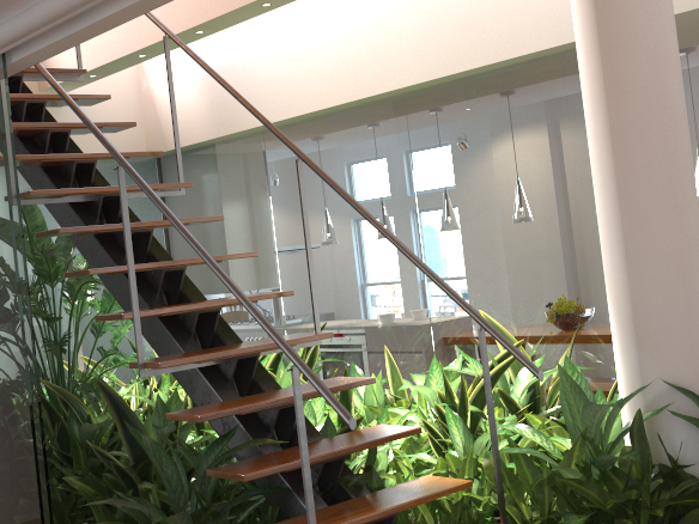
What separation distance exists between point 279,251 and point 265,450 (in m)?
3.02

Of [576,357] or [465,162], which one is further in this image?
[465,162]

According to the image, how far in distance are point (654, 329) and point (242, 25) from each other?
11.7ft

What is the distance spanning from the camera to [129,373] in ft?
23.2

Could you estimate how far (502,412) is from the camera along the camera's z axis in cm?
427

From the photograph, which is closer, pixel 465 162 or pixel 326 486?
pixel 326 486

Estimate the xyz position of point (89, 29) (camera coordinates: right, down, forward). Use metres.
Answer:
(-0.82, -0.74, 3.29)

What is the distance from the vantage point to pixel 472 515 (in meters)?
3.88

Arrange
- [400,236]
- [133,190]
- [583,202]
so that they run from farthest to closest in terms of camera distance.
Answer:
1. [400,236]
2. [583,202]
3. [133,190]

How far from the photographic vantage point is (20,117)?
15.5 ft

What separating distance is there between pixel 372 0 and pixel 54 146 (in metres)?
1.84

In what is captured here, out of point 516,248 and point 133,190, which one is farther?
point 516,248

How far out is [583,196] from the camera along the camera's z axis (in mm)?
4853

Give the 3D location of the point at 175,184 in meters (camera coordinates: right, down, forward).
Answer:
(-0.74, -0.33, 4.48)

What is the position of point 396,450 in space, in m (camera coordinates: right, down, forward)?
(0.19, 0.76, 4.35)

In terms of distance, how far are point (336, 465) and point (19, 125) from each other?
2.07 metres

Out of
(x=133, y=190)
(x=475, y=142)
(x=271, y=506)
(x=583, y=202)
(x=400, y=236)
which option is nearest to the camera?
(x=271, y=506)

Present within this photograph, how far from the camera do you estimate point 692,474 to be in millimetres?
3565

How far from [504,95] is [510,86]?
52mm

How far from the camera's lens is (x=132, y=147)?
7.09m

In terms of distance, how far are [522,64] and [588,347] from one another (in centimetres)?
134

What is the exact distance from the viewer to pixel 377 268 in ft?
19.2

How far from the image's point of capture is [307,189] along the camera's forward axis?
621 cm
